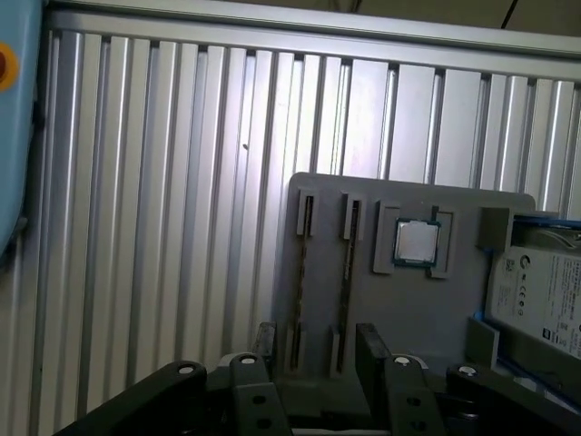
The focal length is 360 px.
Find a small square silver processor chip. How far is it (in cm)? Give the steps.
Location: (416, 238)
Edges: (413, 266), (418, 220)
Size in the image = sqrt((418 - 413)^2 + (266 - 220)^2) = 46 px
True size: about 3.6 cm
Depth = focal length * true size / size in the image = 360 * 3.6 / 46 = 28.2 cm
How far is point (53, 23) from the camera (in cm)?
28.8
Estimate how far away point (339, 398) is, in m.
0.30
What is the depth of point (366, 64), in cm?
29.4
